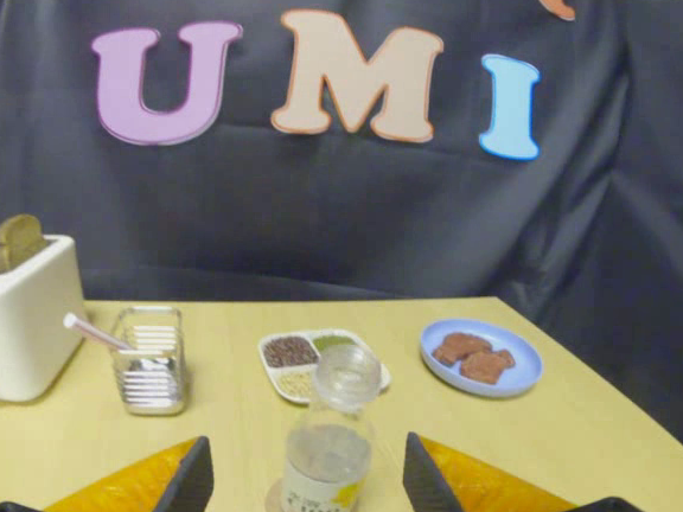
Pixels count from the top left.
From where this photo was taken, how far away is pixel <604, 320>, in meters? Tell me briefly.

Pixel <604, 320> appears at a camera distance of 0.919 m.

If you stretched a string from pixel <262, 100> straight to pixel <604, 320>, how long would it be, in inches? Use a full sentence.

A straight line from pixel <262, 100> to pixel <604, 320> would be 42.4 in long.

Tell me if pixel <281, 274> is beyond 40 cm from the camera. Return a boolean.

True

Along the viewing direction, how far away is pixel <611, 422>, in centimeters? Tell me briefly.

Looking through the camera, pixel <611, 422> is about 38.4 cm away.

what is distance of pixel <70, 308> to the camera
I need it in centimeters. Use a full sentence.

In this image, the depth of pixel <70, 308> is roughly 41.1 cm.

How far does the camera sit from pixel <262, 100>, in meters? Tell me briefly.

Along the camera's viewing axis, pixel <262, 100> is 0.680 m out.

